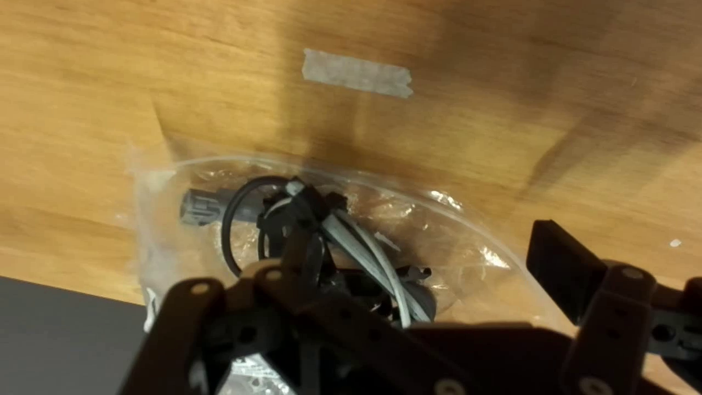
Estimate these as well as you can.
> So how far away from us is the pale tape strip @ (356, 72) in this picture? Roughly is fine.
0.14 metres
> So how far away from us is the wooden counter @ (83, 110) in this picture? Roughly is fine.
0.18 metres
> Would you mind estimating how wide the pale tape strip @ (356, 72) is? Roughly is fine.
0.01 metres
